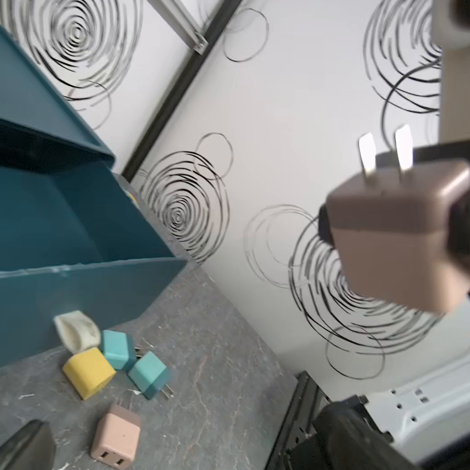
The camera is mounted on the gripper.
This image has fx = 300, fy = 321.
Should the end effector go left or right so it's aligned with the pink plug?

Right

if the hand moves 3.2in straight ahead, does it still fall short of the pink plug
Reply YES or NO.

NO

